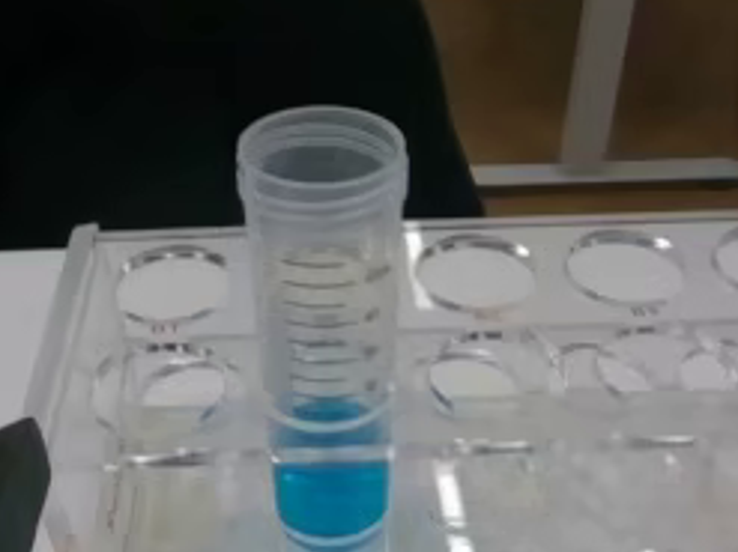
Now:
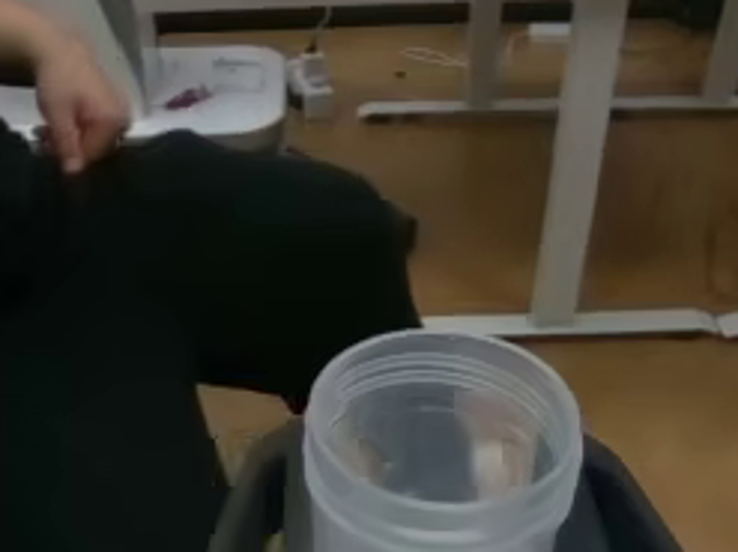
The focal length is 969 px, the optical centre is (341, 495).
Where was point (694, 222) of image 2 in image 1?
[728, 75]
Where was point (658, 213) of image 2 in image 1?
[690, 66]
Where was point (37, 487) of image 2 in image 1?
hidden
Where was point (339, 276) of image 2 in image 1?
[375, 68]
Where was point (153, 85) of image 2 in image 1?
out of view
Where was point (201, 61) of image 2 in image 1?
out of view
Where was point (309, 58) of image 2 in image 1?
out of view
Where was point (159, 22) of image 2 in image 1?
out of view
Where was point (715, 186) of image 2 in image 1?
out of view
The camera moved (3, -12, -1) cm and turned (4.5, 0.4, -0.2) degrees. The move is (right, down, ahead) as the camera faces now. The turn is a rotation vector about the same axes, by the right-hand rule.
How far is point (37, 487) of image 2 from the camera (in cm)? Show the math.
Match in image 1: hidden, so can't triangulate
Depth by eye: about 68.4 cm
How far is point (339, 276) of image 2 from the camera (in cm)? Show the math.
Match in image 1: (375, 68)
Lens distortion: small
Corrected for the turn = (375, 68) rotated by (-4.5, -0.4, 0.2) degrees = (369, 156)
Shift in y = 156 - 276 = -120 px
Pixels from centre = 156 - 495 = -339 px
Depth = (focal length * move down - pixels from centre * move ahead) / shift = (969 * (-12) - (-339) * (-1)) / (-120) = (-11628 - 339) / (-120) = -11967 / (-120) = 99.7 cm
